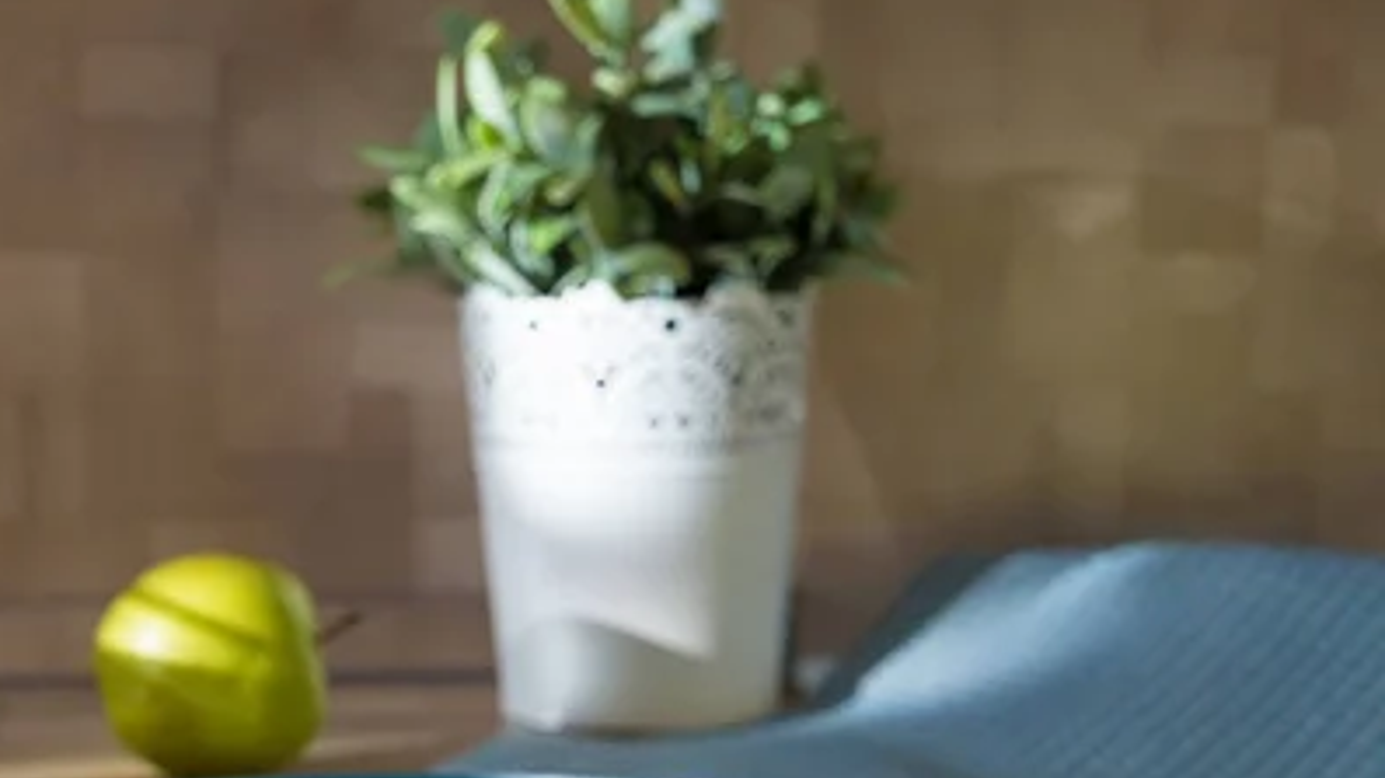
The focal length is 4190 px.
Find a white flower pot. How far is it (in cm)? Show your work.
Position in the image: (636, 500)
Opposite edges: (633, 301), (643, 730)
Apparent span = √((643 − 633)² + (730 − 301)²) = 429 px
Actual span ≈ 12.8 cm
Depth = focal length × actual span / apparent span = 4190 × 12.8 / 429 = 125.0 cm
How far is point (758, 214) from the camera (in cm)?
123.3
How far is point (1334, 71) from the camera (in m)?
1.411
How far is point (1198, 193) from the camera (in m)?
1.415
